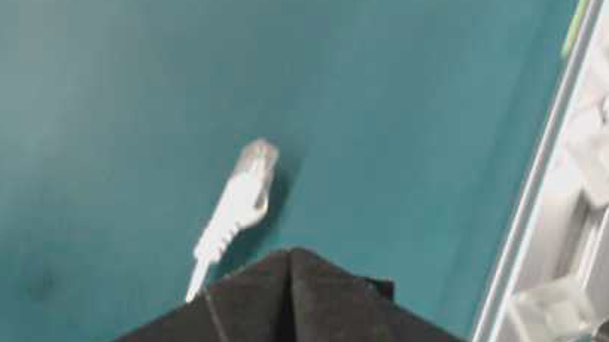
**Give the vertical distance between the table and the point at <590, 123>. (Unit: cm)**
3.1 cm

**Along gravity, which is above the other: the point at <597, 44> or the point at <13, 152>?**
the point at <597, 44>

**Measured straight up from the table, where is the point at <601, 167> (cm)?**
3.6 cm

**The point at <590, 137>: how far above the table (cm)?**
3.5 cm

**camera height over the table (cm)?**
26.7 cm

